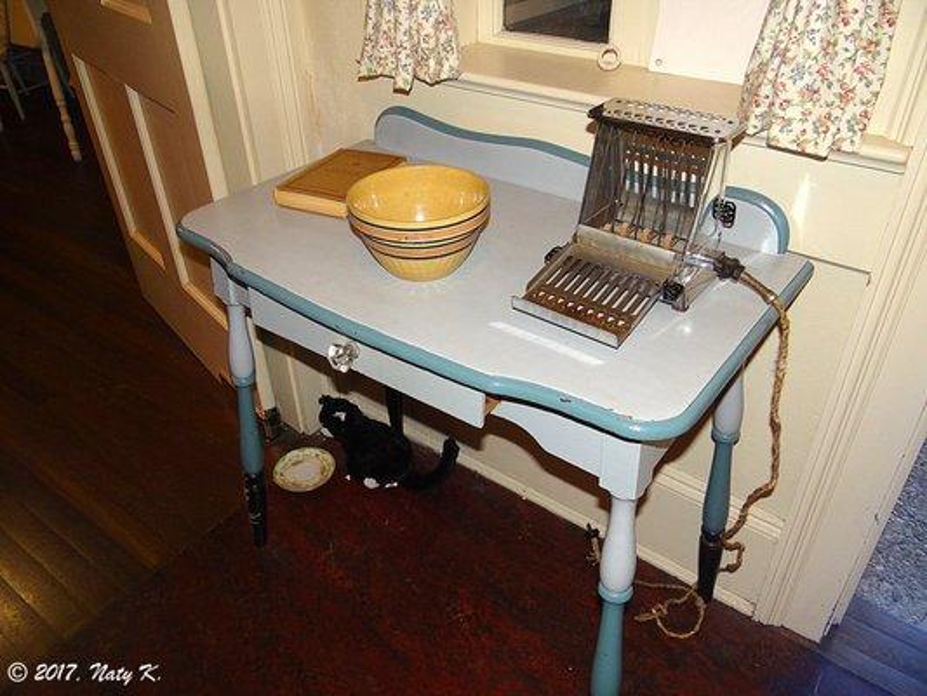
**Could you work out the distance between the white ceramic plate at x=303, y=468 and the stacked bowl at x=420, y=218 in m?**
About 0.93 meters, straight-line.

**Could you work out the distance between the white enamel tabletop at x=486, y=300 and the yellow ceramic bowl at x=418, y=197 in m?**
About 0.30 meters, straight-line.

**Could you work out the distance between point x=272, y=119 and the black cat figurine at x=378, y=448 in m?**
About 0.80 meters, straight-line.

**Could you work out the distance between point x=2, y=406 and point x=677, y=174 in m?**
About 2.05 meters, straight-line.

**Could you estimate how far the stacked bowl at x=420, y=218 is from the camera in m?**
Depth: 2.09 meters.

